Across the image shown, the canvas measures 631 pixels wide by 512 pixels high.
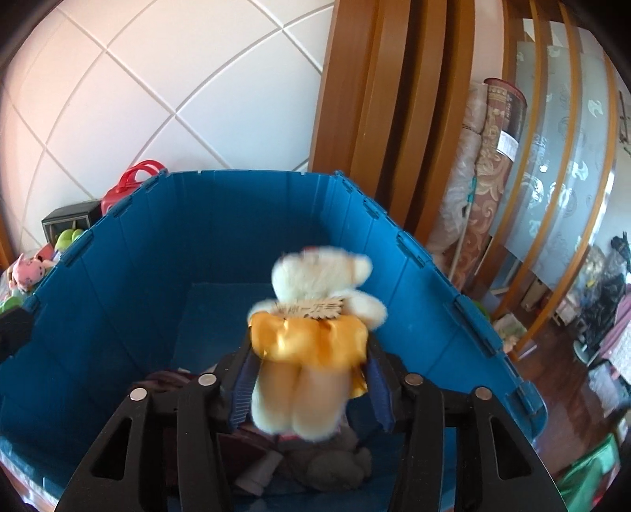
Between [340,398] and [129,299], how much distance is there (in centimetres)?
32.1

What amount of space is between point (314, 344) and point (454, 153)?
0.83m

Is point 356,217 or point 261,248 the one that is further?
point 261,248

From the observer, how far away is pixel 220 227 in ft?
1.72

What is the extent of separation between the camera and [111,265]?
0.23m

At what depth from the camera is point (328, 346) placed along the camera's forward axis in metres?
0.10

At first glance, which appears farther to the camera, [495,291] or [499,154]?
[495,291]

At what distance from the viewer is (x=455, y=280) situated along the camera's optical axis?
93.4cm

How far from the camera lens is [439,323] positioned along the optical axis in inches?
7.66

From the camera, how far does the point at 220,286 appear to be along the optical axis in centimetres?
58.5

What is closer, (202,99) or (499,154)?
(202,99)

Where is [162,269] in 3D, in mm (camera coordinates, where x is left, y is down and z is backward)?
(284, 1, -400)

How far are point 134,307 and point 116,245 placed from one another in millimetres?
95

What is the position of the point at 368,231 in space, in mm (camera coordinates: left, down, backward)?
(-81, -53, -341)

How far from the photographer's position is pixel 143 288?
0.32 metres

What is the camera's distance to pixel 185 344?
42.7 centimetres

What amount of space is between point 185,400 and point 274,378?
0.04 meters
